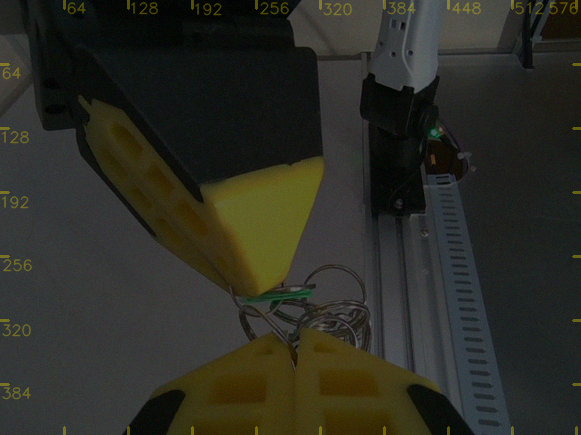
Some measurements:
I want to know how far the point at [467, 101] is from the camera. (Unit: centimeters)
59.4 centimetres
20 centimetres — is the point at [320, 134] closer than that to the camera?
Yes
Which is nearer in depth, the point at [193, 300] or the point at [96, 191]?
The point at [193, 300]
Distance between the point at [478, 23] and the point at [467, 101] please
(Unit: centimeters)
17.6 centimetres
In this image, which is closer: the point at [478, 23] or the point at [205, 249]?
The point at [205, 249]
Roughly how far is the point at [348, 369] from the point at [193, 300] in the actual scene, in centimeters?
38.3 centimetres
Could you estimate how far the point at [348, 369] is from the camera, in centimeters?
7.1 centimetres
